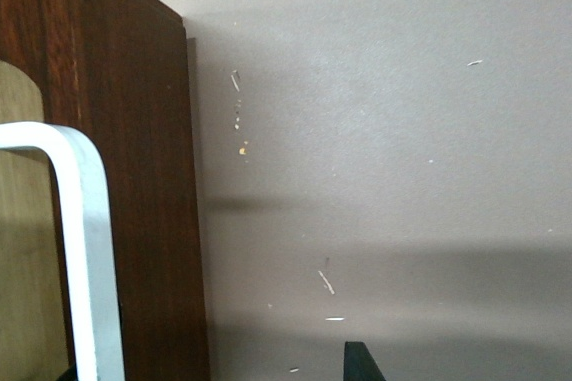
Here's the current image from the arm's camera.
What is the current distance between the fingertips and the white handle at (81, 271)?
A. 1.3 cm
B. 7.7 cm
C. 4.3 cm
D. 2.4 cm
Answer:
B.
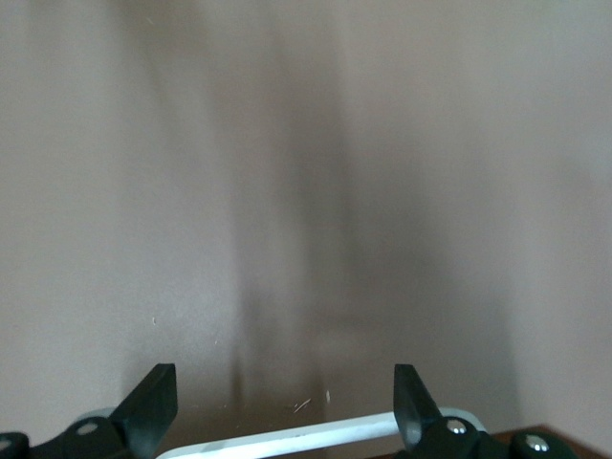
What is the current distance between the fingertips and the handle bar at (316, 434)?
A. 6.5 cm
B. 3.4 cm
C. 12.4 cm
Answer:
A.
